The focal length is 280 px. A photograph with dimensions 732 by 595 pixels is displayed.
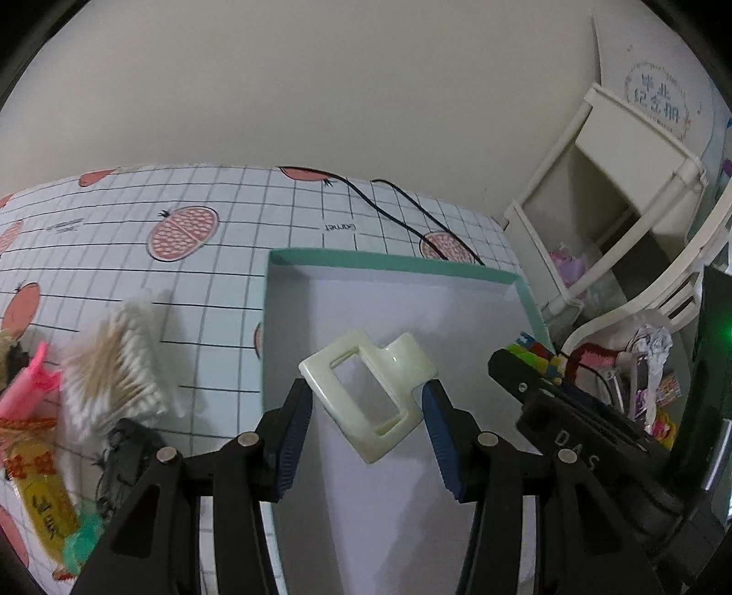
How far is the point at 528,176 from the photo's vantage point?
0.381 metres

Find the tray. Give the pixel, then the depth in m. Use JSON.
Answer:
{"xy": [394, 265], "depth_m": 0.214}

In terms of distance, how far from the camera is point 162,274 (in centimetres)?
15.6

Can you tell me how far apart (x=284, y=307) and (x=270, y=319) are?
0.039ft

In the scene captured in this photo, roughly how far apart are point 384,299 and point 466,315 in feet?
0.235

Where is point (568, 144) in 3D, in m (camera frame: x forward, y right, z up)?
(0.300, 0.329, 0.278)

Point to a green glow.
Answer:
[724,328]

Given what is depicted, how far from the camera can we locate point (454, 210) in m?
0.313

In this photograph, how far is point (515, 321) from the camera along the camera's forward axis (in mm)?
234

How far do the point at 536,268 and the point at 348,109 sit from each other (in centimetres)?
35.6

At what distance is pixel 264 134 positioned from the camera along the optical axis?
1.020 ft

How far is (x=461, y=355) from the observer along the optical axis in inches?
7.62

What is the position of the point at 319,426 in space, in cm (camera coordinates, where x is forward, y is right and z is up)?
(14.1, -2.5, -5.9)

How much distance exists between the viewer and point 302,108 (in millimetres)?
288

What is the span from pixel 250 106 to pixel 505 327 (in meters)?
0.399

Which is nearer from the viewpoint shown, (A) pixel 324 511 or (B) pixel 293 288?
(A) pixel 324 511

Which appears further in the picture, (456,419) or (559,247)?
(559,247)

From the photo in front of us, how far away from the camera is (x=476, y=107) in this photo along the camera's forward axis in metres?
0.289

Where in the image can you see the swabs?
(114, 365)

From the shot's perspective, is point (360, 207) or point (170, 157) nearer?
point (360, 207)
